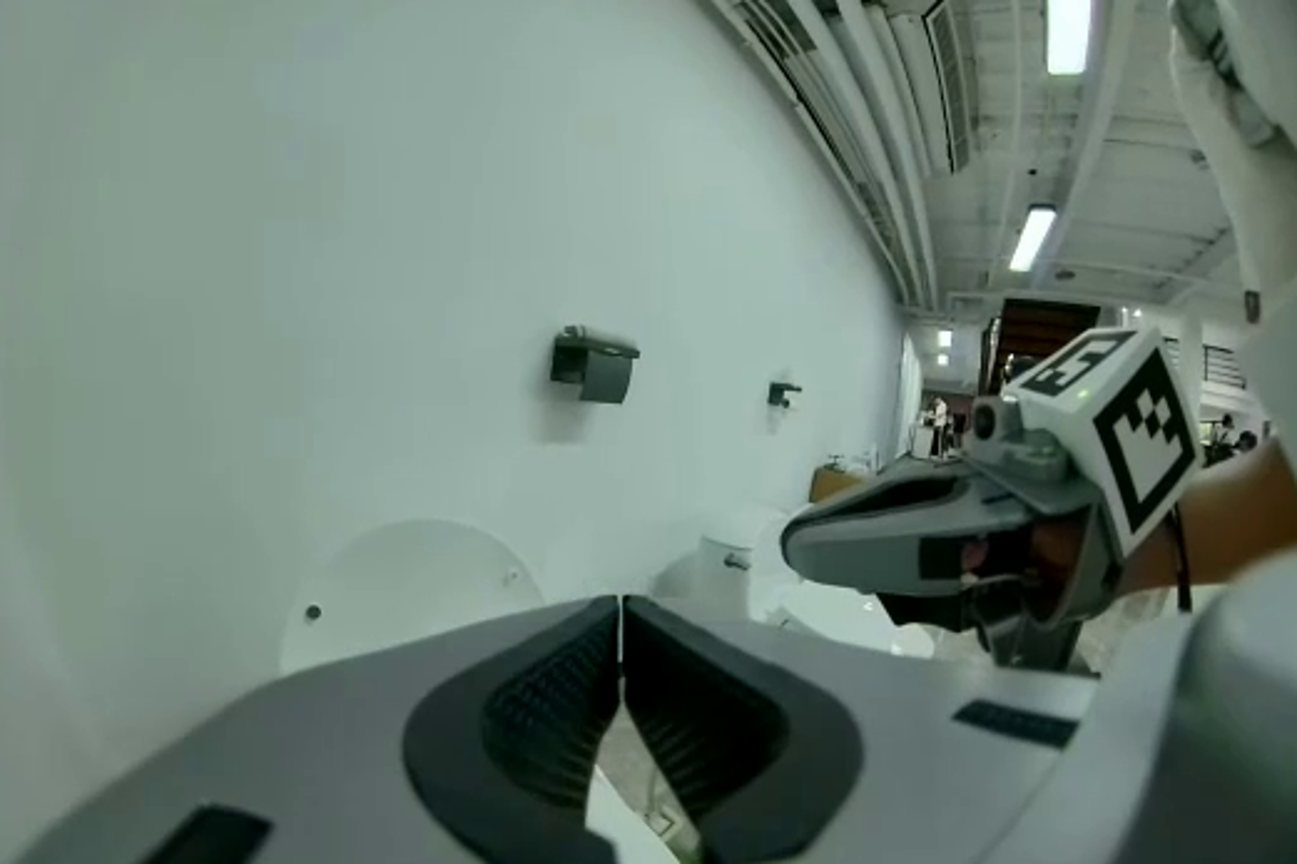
How far back from the lens is the small black box? Report lengths in centimeters. No need to be exact. Return JSON.
=> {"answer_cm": 76}
will need to grip the small black box, how wide is it
Report lengths in centimeters. No need to be exact. Return JSON.
=> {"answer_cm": 18}
